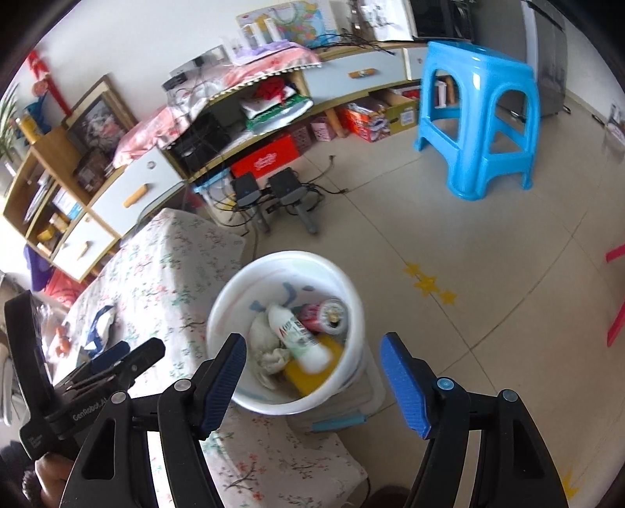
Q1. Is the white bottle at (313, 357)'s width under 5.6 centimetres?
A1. yes

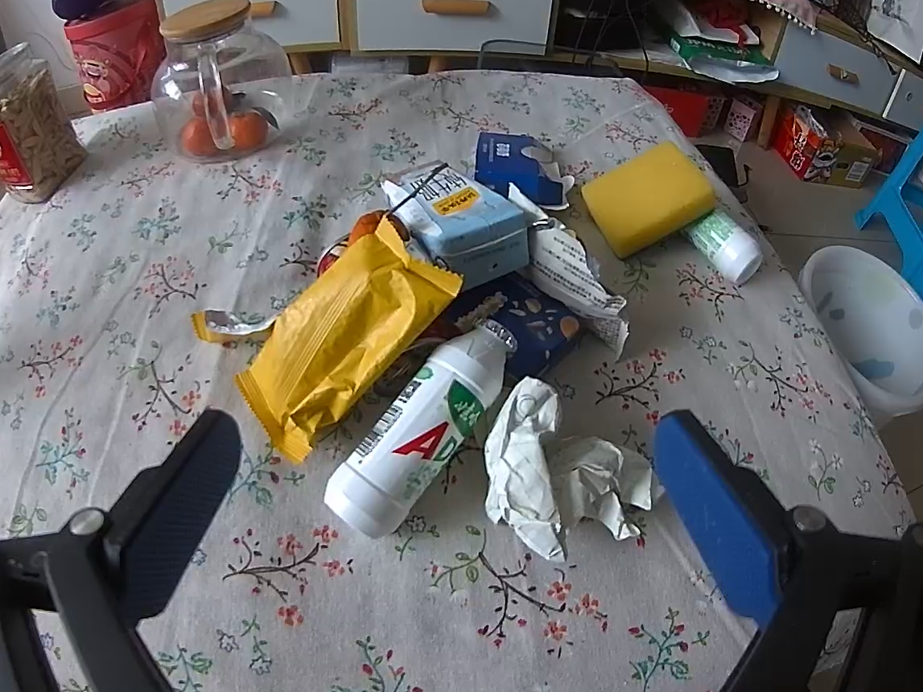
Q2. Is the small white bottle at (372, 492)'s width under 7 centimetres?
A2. yes

